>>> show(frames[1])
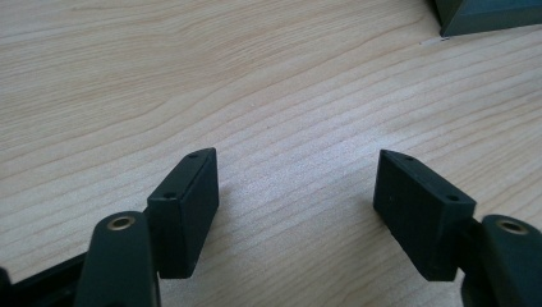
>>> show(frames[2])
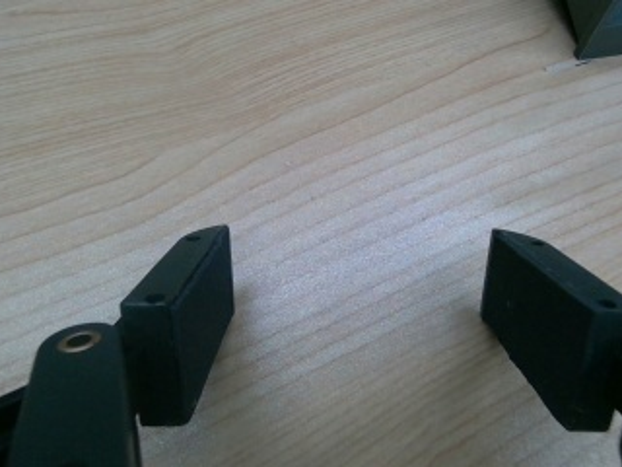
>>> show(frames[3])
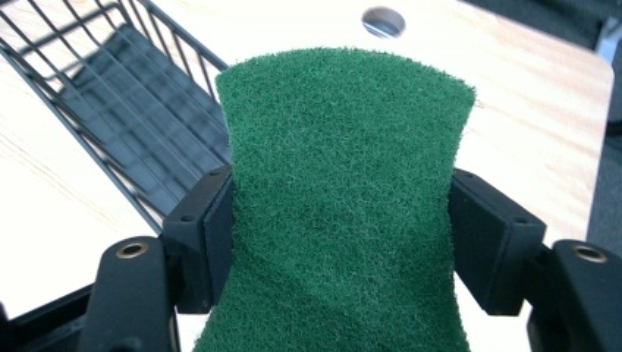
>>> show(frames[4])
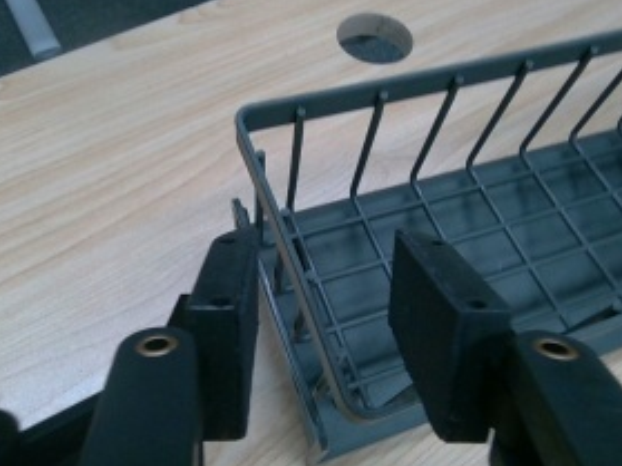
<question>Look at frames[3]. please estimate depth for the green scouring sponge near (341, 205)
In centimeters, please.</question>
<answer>approx. 8.0 cm</answer>
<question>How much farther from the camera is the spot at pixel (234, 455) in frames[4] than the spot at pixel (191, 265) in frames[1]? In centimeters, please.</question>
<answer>11.5 cm</answer>
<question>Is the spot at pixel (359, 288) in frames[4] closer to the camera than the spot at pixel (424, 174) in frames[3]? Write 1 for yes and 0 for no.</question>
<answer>0</answer>
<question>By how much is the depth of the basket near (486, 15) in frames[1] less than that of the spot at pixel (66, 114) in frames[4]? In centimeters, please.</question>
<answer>10.8 cm</answer>
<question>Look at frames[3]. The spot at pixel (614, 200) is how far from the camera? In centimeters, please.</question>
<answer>approx. 100.0 cm</answer>
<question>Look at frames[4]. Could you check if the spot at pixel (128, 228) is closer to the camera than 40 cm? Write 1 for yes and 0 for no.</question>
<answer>1</answer>
